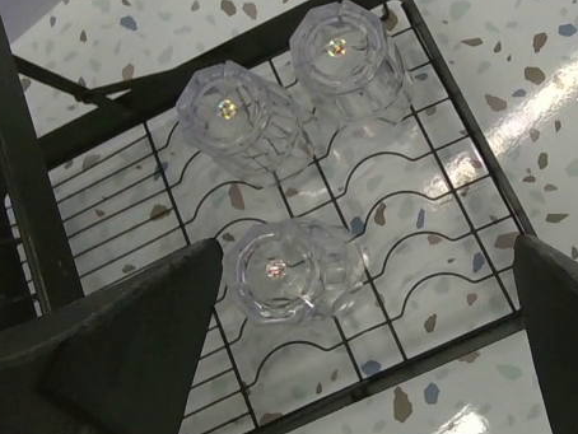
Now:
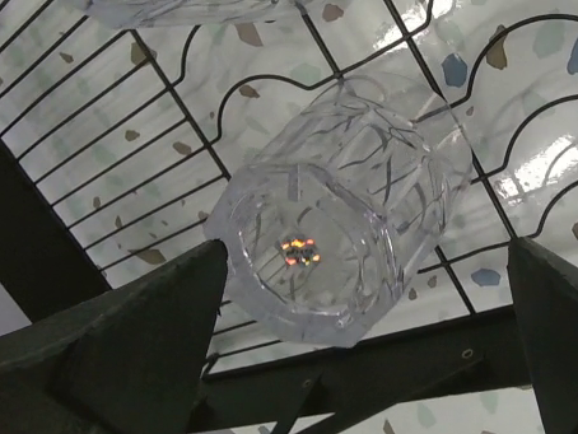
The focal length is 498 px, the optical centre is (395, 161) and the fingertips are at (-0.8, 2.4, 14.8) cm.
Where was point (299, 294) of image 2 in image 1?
[270, 294]
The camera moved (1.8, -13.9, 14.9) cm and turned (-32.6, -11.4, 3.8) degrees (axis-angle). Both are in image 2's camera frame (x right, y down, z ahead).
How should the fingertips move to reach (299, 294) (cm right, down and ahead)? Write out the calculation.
In image 1: (270, 294)
Lens distortion: small
Without the rotation = (270, 294) rotated by (32.6, 11.4, -3.8) degrees = (373, 7)
Parallax in y = 7 − 294 = -287 px
Pixels from centre = 7 − 161 = -154 px
Depth = (focal length × move down − pixels from centre × move ahead) ÷ parallax = (498 × (-13.9) − (-154) × 14.9) ÷ (-287) = (-6922.2 − (-2294.6)) ÷ (-287) = -4627.6 ÷ (-287) = 16.1 cm
Right of the camera = (x − centre x) × depth ÷ focal length = (299 − 395) × 16.1 ÷ 498 = -3.1 cm
Down from the camera = (y − centre y) × depth ÷ focal length = (294 − 161) × 16.1 ÷ 498 = 4.3 cm
Offset = (right, down, depth) − fingertips = (-3.1, 4.3, 16.1) − (-0.8, 2.4, 14.8) = (-2.3, 1.9, 1.3) cm
Would closing now pinch that exact spot? no
